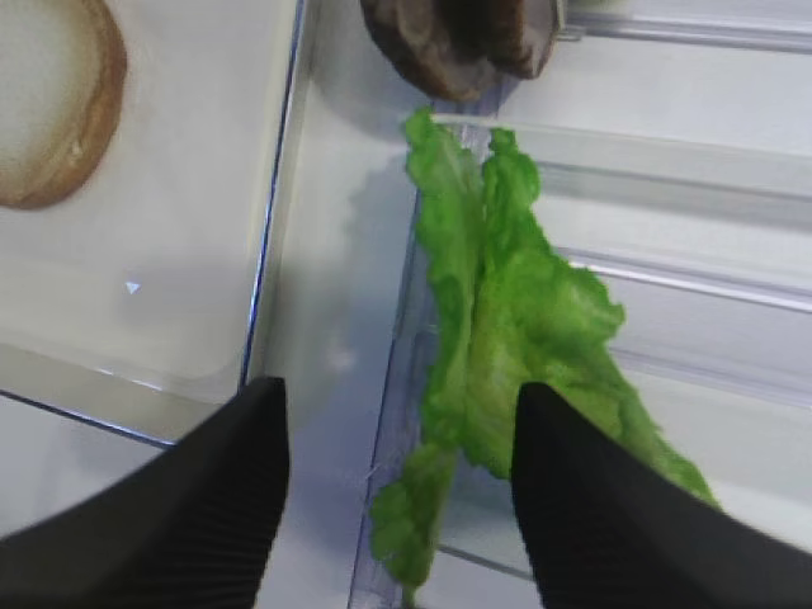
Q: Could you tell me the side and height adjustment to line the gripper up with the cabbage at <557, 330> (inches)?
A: right: 1.1 inches / up: 0.7 inches
